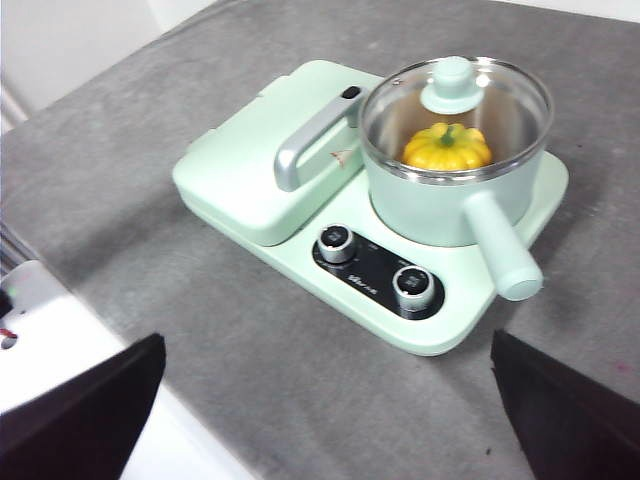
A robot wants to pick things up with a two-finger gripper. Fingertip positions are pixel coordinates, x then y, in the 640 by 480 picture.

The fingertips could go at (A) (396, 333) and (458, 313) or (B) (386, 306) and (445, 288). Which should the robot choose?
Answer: B

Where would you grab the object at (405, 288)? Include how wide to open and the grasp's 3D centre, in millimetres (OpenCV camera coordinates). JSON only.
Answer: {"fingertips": [[381, 292], [447, 291]], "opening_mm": 54, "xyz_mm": [72, 45, 376]}

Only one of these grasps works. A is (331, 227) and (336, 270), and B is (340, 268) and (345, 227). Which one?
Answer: A

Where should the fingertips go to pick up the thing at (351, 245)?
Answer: [[315, 229], [357, 269]]

